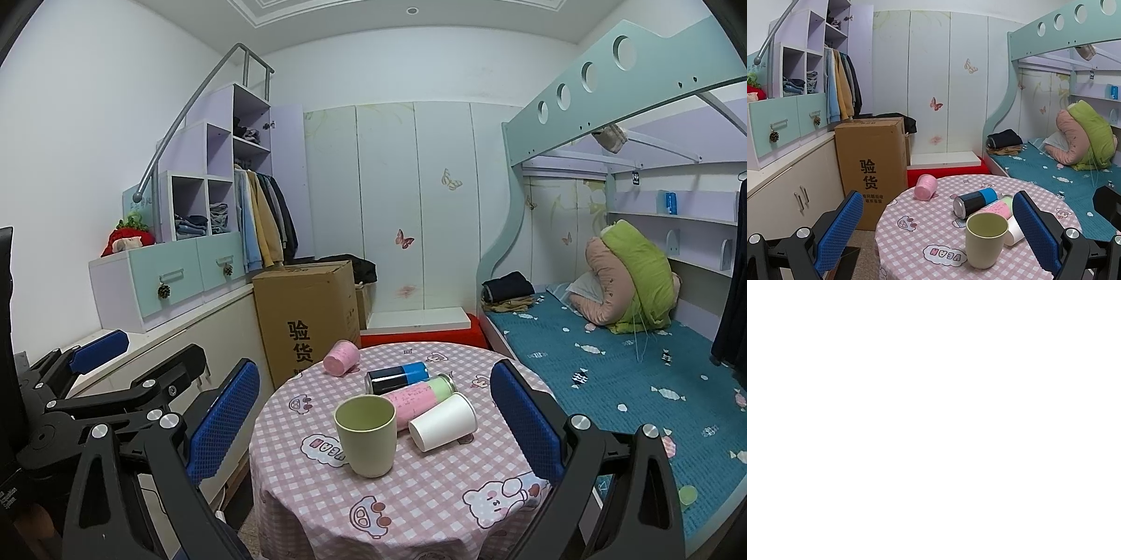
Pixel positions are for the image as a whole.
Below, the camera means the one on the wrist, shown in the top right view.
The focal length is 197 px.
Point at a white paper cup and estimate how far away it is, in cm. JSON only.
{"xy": [1013, 234], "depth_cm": 35.5}
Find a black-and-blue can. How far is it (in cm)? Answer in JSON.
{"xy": [974, 201], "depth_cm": 47.4}
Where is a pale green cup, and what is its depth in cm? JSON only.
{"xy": [985, 240], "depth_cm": 28.5}
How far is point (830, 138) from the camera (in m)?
1.119
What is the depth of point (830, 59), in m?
1.173
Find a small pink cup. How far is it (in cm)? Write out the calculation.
Location: (925, 186)
Opposite edges: (919, 200), (931, 175)
Span in the image = sqrt((931 - 919)^2 + (200 - 175)^2) = 28 px
Physical span: about 8.8 cm
Distance from the camera = focal length * physical span / span in the image = 197 * 8.8 / 28 = 61.9 cm
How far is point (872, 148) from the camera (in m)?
1.173
